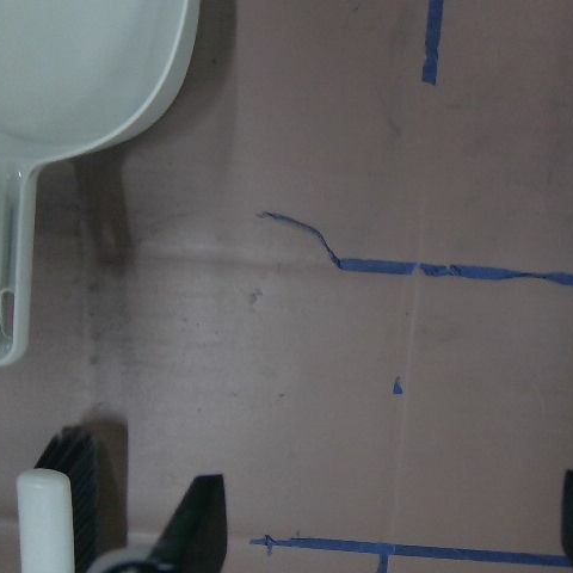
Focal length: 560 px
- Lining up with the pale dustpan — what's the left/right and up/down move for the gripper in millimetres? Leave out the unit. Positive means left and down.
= [216, -181]
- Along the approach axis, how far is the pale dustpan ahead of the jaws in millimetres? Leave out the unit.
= 258
